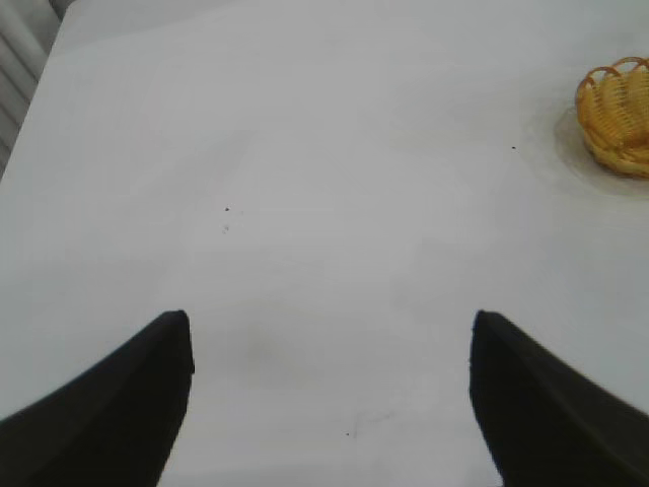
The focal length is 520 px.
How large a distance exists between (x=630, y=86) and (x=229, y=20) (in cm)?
41.1

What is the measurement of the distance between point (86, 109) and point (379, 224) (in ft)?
1.037

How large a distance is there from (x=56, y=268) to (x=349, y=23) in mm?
388

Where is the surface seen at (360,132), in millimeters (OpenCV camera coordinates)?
(27, -90, 484)

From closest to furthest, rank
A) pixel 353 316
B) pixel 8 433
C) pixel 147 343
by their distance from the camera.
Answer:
1. pixel 8 433
2. pixel 147 343
3. pixel 353 316

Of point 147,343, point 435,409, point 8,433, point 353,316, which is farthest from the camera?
point 353,316

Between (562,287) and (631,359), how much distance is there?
0.063 meters

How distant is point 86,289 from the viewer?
398 millimetres

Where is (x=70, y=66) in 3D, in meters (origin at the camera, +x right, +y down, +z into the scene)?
(-0.276, -0.173, 0.558)

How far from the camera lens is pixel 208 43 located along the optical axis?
57.0 centimetres

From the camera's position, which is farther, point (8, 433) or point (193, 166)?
point (193, 166)

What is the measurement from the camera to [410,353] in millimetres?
358

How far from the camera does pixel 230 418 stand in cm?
33.9

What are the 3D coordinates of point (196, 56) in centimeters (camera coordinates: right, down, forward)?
(-14.3, -18.4, 55.8)

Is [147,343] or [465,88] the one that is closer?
[147,343]

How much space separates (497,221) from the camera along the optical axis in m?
0.419

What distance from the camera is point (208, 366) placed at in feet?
1.178

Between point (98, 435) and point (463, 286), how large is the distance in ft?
1.098

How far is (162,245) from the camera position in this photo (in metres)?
0.419

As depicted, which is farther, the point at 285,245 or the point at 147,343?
the point at 285,245

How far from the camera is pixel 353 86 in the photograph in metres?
0.521

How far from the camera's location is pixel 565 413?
8.0 centimetres

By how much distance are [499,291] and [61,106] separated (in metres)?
0.446
